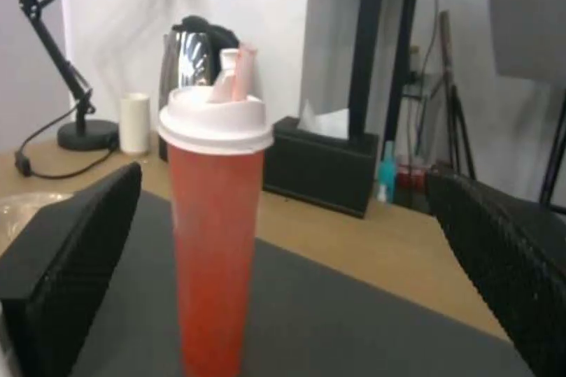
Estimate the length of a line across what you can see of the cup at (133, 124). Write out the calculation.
Real size ≈ 6.6 cm
Edges: (119, 124), (149, 124)
Size in the image = 149 − 119 = 30 px
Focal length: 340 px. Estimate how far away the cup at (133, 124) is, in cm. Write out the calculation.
Depth = focal length × real size ÷ size in the image = 340 × 6.6 ÷ 30 = 74.8 cm
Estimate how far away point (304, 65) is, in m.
0.723
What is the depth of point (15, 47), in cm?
105.0
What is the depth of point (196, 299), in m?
0.273
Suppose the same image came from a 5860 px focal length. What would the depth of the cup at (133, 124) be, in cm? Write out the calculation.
Depth = focal length × real size ÷ size in the image = 5860 × 6.6 ÷ 30 = 1289.2 cm
